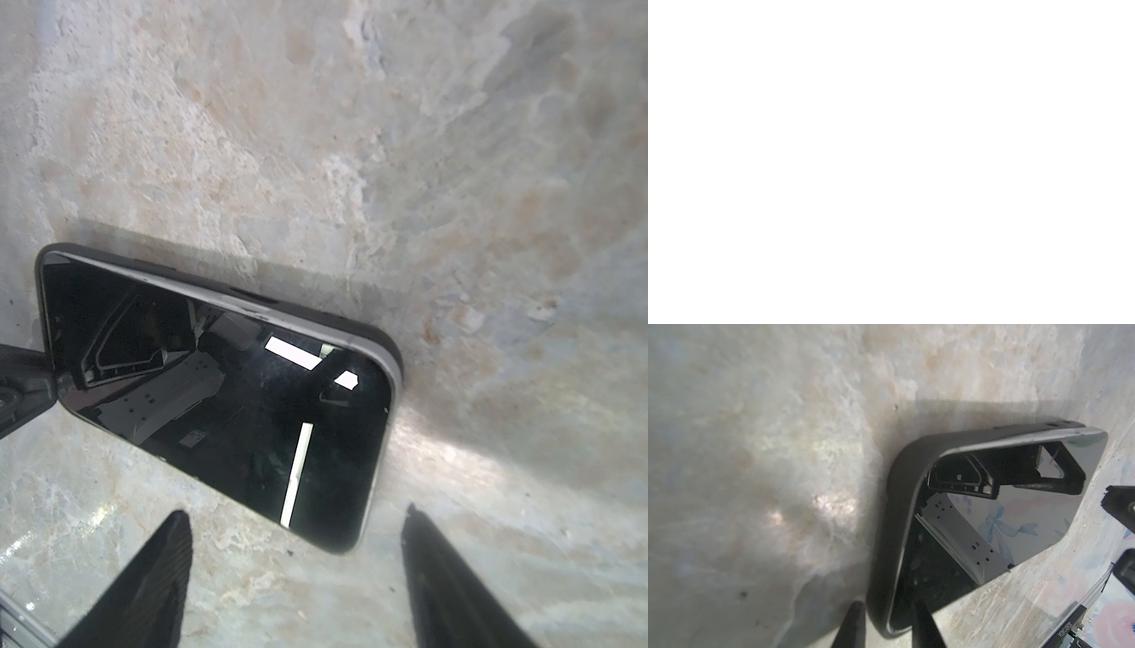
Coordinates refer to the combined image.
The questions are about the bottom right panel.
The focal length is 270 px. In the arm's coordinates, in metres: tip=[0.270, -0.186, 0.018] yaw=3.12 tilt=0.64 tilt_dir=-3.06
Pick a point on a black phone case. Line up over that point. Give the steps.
Black phone case: at (887, 530)
Spot straight below the gripper: (885, 617)
Offset right in the picture ≈ 0.003 m
Offset up in the picture ≈ 0.028 m
Picture right, in the arm's axes = (cos(yaw), sin(yaw)) = (cos(3.12), sin(3.12)) = (-1.000, 0.022)
Picture up, in the arm's axes = (-sin(yaw), cos(yaw)) = (-0.022, -1.000)
Move = offset right × picture right + offset up × picture up = 0.003 × (-1.000, 0.022) + 0.028 × (-0.022, -1.000) = (-0.004, -0.028) m
Target = tip + move = (0.270, -0.186) + (-0.004, -0.028) = (0.266, -0.214) m
Length of the move = √((-0.004)² + (-0.028)²) = 0.028 m
Lined up before the move (within 0.02 m)? 0.028 ≥ 0.02, so no
